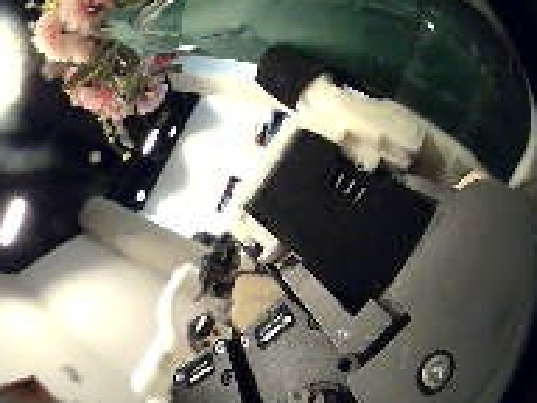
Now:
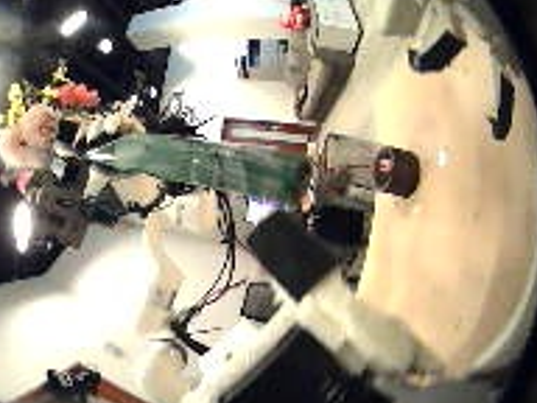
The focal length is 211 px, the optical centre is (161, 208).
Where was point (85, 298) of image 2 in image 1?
[55, 315]
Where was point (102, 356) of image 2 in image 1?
[58, 377]
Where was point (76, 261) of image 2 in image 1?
[54, 272]
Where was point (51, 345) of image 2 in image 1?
[9, 351]
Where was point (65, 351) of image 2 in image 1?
[22, 360]
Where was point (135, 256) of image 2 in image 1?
[114, 285]
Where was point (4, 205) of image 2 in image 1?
[1, 193]
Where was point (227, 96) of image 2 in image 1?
[241, 156]
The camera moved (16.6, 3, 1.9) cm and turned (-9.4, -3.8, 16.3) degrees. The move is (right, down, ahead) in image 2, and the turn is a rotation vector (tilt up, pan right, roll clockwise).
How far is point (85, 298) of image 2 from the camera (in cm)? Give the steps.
Same point in image 1: (55, 315)
Lens distortion: too large to triangulate
Depth ~ 241.8 cm
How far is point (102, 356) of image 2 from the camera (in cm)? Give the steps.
Same point in image 1: (58, 377)
Lens distortion: too large to triangulate
Depth ~ 157.6 cm
